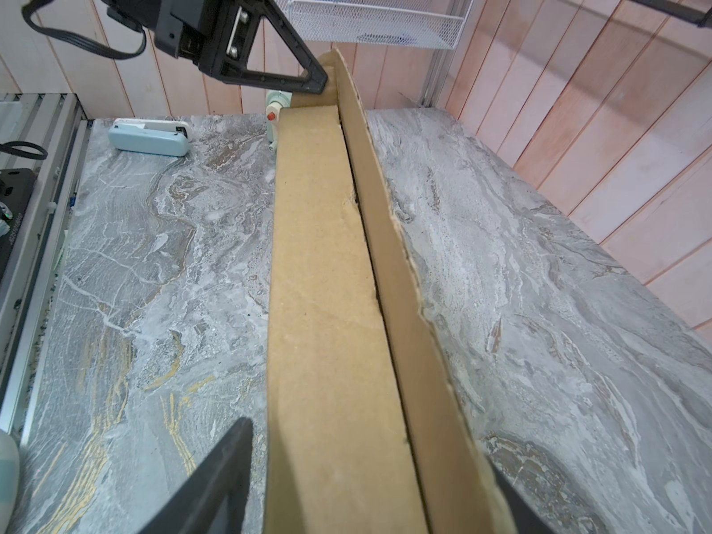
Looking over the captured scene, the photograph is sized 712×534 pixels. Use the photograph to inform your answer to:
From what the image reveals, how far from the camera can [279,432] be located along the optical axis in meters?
0.094

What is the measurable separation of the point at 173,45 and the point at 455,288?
13.52 inches

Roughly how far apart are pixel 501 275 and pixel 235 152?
1.423 ft

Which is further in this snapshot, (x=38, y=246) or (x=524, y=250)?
(x=524, y=250)

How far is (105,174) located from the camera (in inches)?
15.39

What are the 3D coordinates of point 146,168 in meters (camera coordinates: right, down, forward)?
(-0.299, -0.131, 0.412)

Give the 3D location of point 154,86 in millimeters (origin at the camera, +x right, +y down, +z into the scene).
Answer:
(-372, -313, 532)

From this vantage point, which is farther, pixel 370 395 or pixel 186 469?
pixel 186 469

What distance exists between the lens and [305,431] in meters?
0.095

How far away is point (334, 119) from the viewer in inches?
8.94

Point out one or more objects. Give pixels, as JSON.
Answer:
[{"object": "small bottle", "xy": [273, 110]}]

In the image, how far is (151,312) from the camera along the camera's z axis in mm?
288

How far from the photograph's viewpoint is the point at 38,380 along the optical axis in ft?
0.786

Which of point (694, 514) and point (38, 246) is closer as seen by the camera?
point (694, 514)

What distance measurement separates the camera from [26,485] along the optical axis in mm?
198

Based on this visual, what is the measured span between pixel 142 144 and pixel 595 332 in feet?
2.131

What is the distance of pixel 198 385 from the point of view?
0.842 feet

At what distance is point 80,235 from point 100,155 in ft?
0.501
